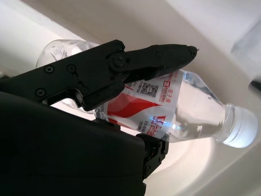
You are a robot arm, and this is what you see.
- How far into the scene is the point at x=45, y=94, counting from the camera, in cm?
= 6.8
